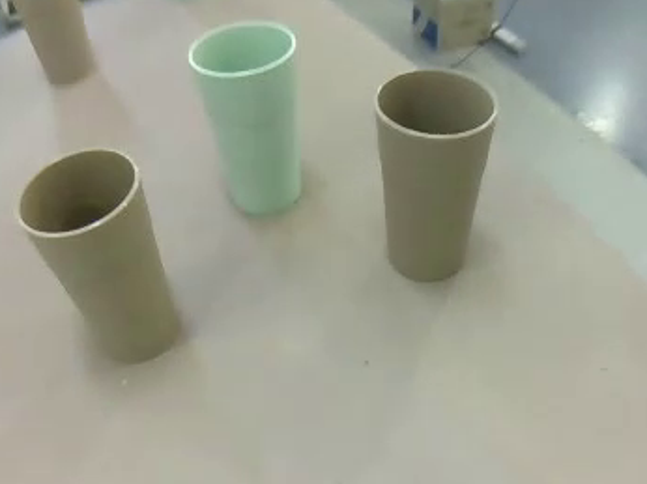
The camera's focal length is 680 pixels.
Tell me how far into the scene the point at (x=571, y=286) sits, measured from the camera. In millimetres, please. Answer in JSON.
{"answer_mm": 546}
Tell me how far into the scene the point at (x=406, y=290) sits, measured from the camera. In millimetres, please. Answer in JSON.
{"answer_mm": 554}
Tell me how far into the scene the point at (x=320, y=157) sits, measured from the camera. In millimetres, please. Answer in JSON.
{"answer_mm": 679}
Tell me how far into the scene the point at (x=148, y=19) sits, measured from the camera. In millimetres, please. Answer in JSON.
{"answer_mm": 940}
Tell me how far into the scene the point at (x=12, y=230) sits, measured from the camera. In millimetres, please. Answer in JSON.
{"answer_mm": 643}
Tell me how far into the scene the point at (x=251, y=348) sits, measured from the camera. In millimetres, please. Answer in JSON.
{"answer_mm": 521}
